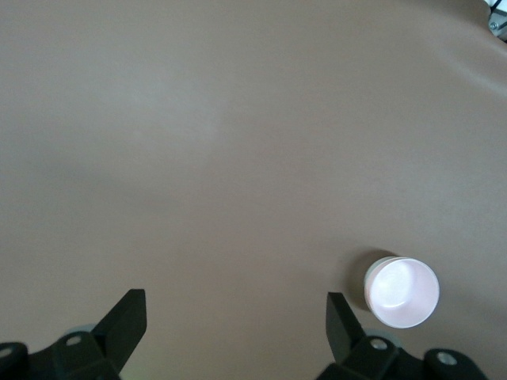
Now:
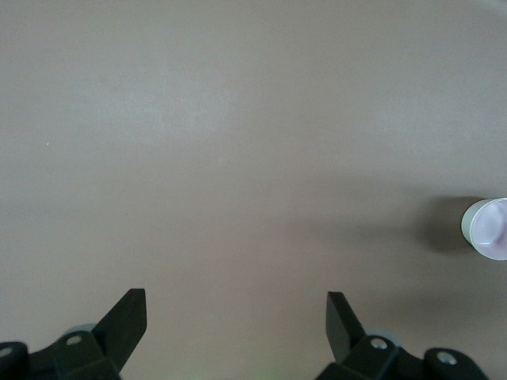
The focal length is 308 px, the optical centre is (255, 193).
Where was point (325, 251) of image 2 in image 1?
[219, 260]
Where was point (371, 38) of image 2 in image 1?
[322, 56]
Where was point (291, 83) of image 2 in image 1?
[230, 78]
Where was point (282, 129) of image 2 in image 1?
[209, 121]
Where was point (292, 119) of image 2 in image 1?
[222, 114]
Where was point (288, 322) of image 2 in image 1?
[161, 326]
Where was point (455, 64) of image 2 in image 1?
[400, 106]
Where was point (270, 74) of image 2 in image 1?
[212, 64]
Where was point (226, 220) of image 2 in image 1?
[127, 197]
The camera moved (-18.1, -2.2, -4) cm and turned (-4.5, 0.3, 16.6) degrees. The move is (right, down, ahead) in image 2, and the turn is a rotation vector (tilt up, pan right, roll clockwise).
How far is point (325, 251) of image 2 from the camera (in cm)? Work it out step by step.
Same point in image 1: (219, 260)
Lens distortion: small
Without the rotation = (219, 260) rotated by (4.5, -0.3, -16.6) degrees = (235, 243)
Parallax in x = 235 - 325 = -90 px
Pixels from centre = 235 - 255 = -20 px
Depth = (focal length · move right - pixels from centre · move ahead) / parallax = (308 · (-18.1) - (-20) · (-4)) / (-90) = (-5574.8 - 80) / (-90) = -5654.8 / (-90) = 62.8 cm
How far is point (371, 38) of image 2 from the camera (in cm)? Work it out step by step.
Same point in image 1: (322, 56)
Lens distortion: small
Without the rotation = (322, 56) rotated by (4.5, -0.3, -16.6) degrees = (276, 12)
Parallax in x = 276 - 371 = -95 px
Pixels from centre = 276 - 255 = 21 px
Depth = (focal length · move right - pixels from centre · move ahead) / parallax = (308 · (-18.1) - 21 · (-4)) / (-95) = (-5574.8 - (-84)) / (-95) = -5490.8 / (-95) = 57.8 cm
